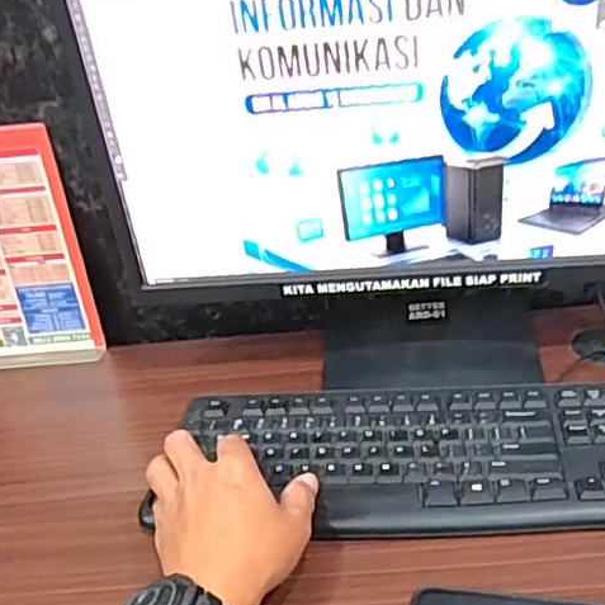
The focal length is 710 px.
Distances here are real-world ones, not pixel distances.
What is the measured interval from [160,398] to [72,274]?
0.17m

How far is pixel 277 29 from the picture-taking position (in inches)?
21.34

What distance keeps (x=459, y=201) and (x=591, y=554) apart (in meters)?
0.29

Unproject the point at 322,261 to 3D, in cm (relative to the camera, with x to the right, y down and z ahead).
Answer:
(1.9, -2.9, 60.4)

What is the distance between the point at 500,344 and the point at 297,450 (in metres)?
0.23

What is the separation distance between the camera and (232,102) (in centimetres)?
56.5

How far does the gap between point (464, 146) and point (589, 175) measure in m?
0.10

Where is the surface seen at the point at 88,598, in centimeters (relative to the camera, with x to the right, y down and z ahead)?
(-13.4, 18.7, 43.3)

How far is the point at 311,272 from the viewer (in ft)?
2.00

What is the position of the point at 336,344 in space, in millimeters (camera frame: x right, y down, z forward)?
(34, 43, 669)

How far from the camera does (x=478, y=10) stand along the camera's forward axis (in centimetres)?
51.6

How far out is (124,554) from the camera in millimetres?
464

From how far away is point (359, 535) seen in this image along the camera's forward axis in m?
0.44

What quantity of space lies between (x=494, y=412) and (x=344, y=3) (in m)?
0.30

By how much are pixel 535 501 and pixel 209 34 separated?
0.39m

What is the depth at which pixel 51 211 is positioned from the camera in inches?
27.83

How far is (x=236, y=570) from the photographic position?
1.146 feet

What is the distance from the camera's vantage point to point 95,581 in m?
0.45
